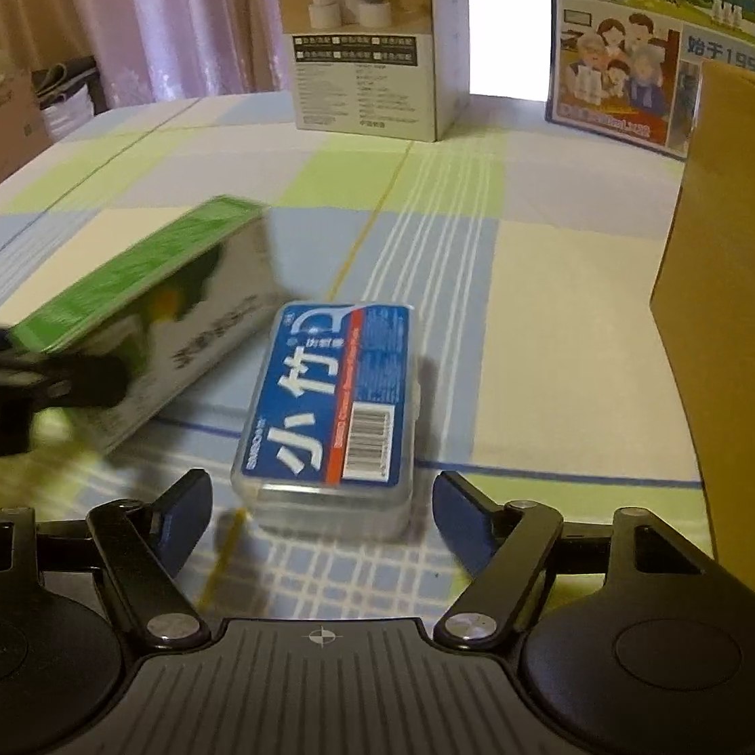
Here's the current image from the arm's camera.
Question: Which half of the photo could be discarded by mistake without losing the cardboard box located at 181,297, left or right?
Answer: Right.

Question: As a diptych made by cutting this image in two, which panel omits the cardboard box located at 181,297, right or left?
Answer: Right.

